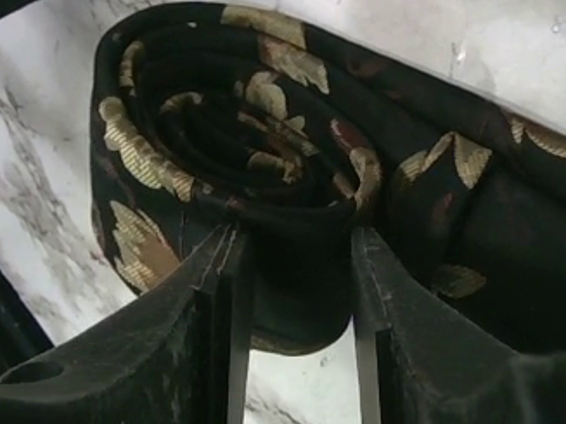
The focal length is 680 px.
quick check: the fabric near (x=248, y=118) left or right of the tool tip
left
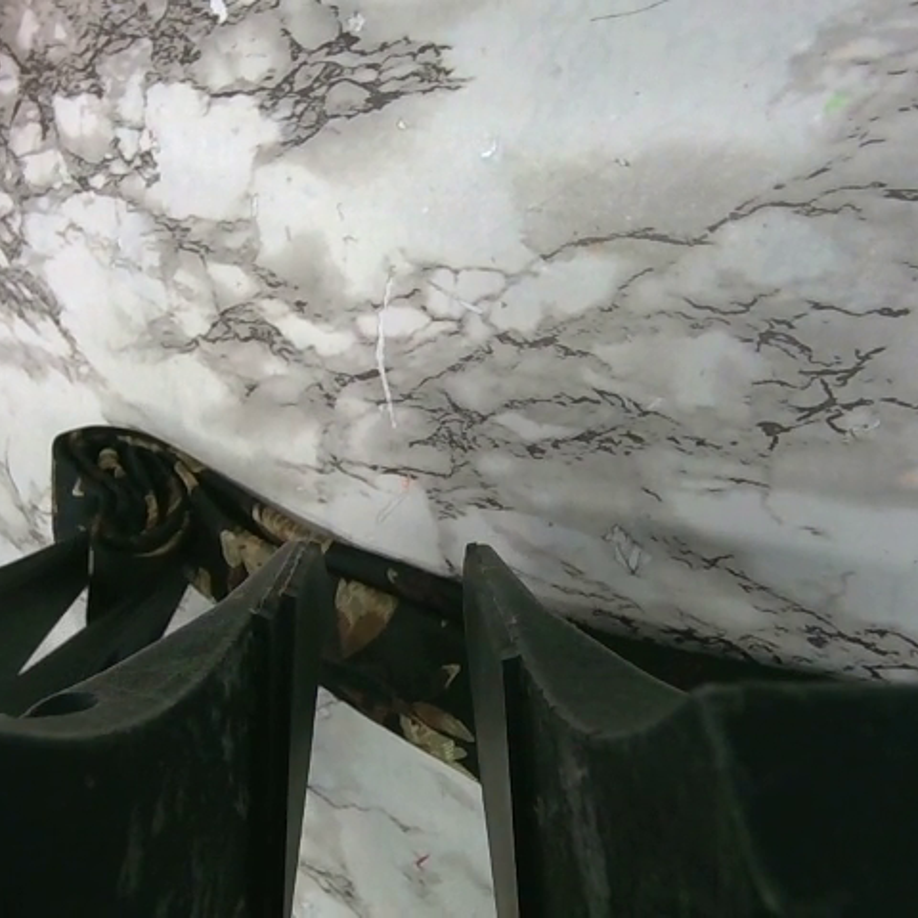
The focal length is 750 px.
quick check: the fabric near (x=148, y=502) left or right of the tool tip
left
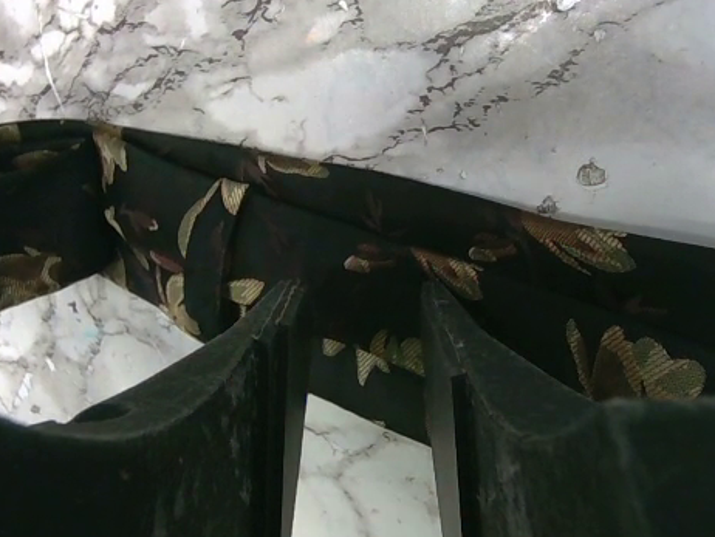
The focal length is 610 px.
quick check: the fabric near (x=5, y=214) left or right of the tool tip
left
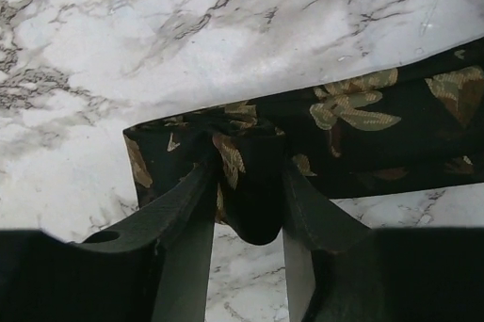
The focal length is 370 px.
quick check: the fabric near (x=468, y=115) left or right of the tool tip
right
